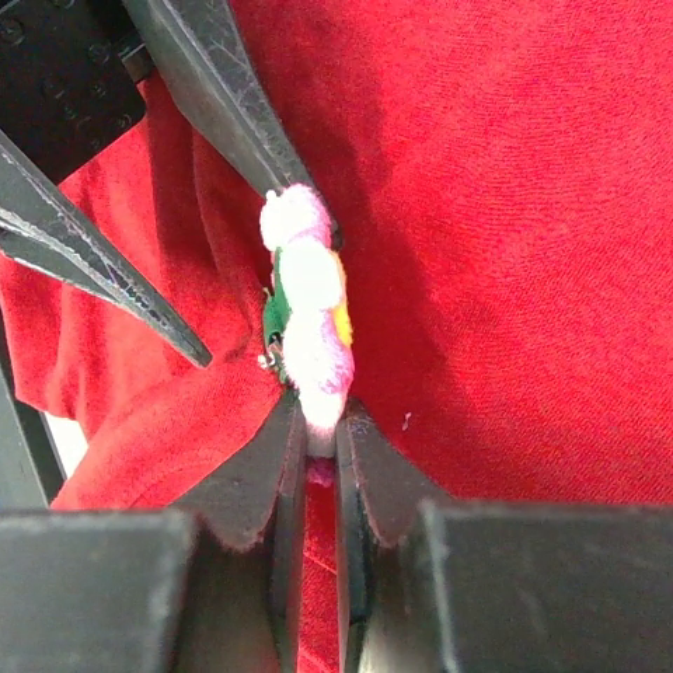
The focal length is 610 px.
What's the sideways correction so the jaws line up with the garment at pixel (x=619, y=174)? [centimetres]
right by 5.9 centimetres
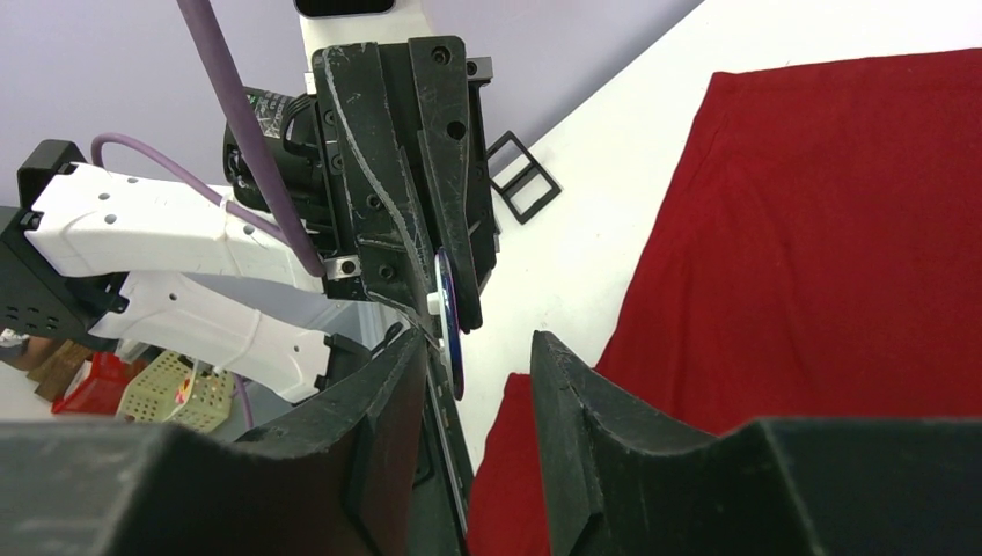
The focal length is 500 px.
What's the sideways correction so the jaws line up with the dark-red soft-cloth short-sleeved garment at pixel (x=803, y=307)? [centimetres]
right by 25.9 centimetres
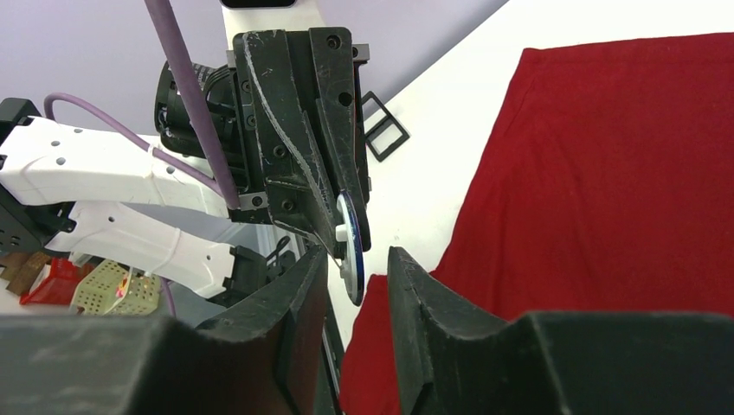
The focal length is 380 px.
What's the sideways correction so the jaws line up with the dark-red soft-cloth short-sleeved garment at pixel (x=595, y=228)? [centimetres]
right by 25.1 centimetres
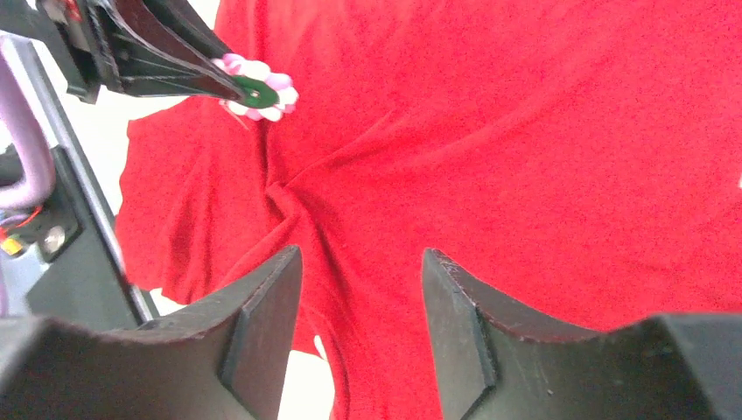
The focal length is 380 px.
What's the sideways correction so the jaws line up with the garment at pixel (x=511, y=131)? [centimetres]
right by 10.5 centimetres
